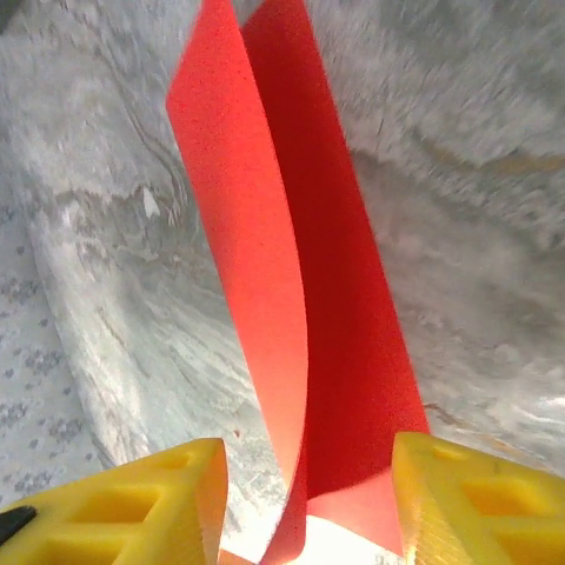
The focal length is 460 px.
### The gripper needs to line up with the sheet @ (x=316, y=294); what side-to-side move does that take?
Approximately 0.3 cm right.

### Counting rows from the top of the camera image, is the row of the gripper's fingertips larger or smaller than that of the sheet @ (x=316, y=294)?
The row number is larger for the gripper's fingertips.

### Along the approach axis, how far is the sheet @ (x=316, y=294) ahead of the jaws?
That'd be 7.2 cm.

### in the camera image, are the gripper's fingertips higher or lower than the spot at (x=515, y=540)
In the camera image, the gripper's fingertips appear higher than the spot at (x=515, y=540).

